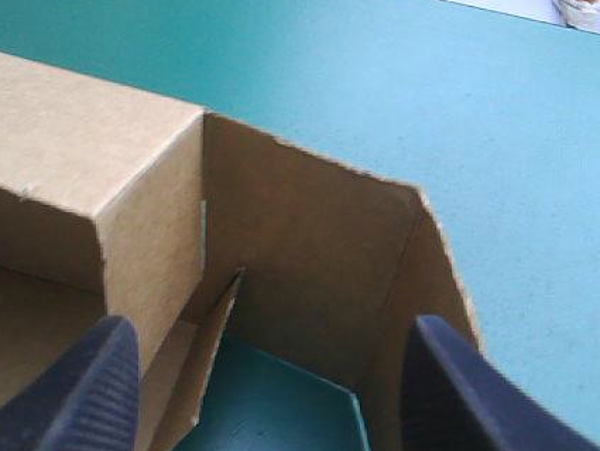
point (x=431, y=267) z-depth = 312 millimeters
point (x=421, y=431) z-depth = 112 millimeters
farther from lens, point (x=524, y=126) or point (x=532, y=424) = point (x=524, y=126)
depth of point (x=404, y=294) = 342 millimeters
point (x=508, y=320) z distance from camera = 473 millimeters
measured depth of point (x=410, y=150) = 560 millimeters
